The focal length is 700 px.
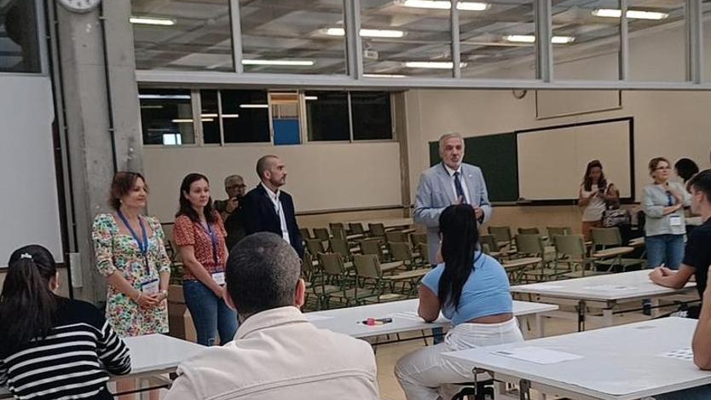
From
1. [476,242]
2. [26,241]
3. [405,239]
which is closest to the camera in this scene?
[476,242]

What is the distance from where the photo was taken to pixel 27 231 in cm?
454

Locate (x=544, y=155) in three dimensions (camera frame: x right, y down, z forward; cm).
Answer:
(301, -71, 1124)

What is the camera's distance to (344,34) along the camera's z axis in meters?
5.77

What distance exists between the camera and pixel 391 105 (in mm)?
13604

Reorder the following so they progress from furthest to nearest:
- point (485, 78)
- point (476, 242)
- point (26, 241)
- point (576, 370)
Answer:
point (485, 78)
point (26, 241)
point (476, 242)
point (576, 370)

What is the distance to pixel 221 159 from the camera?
1184cm

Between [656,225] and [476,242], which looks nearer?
[476,242]

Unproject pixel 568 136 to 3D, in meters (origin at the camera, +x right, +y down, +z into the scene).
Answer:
(3.28, -0.97, 10.88)

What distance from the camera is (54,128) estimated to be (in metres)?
4.64

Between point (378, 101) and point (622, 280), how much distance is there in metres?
9.22

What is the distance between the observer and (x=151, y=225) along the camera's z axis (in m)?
4.00

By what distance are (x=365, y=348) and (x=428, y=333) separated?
3568 mm

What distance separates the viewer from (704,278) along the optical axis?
354cm

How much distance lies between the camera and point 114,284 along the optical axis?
379 cm

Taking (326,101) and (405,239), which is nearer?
(405,239)

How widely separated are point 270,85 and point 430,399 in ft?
9.52

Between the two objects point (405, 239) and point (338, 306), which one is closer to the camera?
point (338, 306)

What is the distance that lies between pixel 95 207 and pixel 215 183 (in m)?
7.20

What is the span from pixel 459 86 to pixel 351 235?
531 cm

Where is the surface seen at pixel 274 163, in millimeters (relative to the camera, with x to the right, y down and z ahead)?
(-535, -243, 4659)

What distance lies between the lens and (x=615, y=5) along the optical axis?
7.15 m

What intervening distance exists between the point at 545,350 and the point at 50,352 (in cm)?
186
